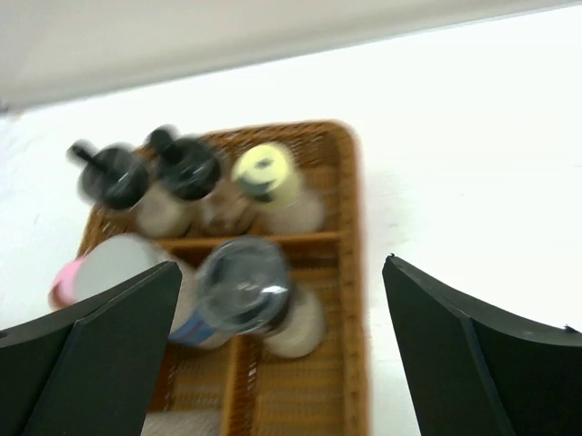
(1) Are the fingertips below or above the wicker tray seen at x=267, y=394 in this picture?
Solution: In the picture, the fingertips are above the wicker tray seen at x=267, y=394.
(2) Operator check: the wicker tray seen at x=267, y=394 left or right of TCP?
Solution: Easy: left.
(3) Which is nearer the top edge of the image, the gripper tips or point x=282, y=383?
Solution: The gripper tips are nearer the top of the image than point x=282, y=383.
